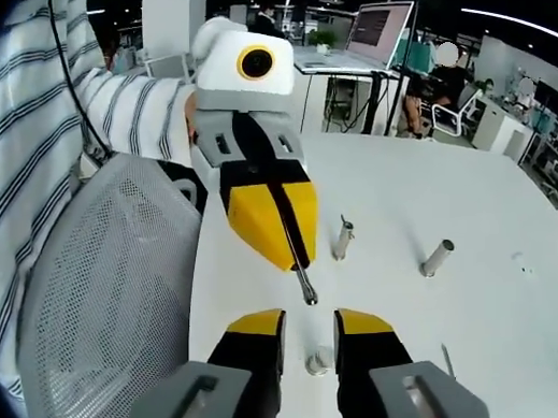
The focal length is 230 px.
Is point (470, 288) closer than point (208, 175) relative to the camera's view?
No

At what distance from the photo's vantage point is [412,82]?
65.08 inches

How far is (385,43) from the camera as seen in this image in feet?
1.57

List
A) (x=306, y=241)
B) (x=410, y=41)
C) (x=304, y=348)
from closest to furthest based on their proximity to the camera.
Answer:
(x=306, y=241) < (x=304, y=348) < (x=410, y=41)

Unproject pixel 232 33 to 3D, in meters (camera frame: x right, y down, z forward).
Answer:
(-0.034, -0.118, 0.119)

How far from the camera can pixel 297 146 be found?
0.16 metres

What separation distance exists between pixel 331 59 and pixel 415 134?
163.8 cm

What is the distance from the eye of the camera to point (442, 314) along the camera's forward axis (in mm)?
221

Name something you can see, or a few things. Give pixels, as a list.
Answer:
- thin cotter pin [308,289]

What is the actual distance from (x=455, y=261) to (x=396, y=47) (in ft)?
1.83

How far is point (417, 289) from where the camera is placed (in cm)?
25.2

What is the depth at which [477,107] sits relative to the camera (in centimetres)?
207.0

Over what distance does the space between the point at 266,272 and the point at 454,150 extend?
2.268ft

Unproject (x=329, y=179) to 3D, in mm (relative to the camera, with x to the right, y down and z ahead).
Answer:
(95, -55, 419)

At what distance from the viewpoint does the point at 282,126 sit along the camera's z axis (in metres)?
0.17

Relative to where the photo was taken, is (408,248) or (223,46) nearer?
(223,46)

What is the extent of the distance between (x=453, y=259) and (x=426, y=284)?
0.08 metres

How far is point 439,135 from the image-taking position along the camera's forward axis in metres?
1.85
